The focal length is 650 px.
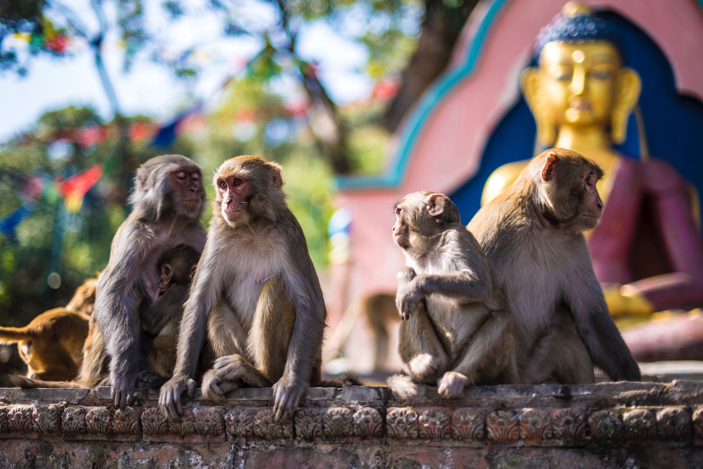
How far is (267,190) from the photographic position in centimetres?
386

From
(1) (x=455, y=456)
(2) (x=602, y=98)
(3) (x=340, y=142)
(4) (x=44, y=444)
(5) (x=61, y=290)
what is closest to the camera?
(1) (x=455, y=456)

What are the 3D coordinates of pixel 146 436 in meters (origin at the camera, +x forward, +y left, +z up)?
(3.49, 1.10, -1.09)

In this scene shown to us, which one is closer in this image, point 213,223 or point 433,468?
point 433,468

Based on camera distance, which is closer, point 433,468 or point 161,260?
point 433,468

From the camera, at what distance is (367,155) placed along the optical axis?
75.9 ft

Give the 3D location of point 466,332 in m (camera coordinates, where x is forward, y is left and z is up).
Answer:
(3.29, -0.58, -0.50)

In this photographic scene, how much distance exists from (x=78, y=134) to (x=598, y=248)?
779cm

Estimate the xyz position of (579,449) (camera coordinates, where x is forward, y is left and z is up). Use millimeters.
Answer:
(2920, -1027, -968)

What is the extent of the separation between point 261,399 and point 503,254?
1.53 m

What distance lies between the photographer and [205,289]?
3.72 metres

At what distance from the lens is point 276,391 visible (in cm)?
329

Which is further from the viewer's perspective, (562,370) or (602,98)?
(602,98)

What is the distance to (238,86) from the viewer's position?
1680cm

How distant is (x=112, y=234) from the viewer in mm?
8680

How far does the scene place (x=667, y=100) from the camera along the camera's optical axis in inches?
293

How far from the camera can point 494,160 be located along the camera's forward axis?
26.4 feet

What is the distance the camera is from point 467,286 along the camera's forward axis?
312cm

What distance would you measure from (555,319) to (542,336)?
0.42ft

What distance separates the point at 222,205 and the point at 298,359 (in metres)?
1.00

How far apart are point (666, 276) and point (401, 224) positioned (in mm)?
4214

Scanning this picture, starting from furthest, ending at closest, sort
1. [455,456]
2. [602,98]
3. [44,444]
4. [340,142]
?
[340,142], [602,98], [44,444], [455,456]

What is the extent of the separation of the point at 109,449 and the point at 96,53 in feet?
20.5
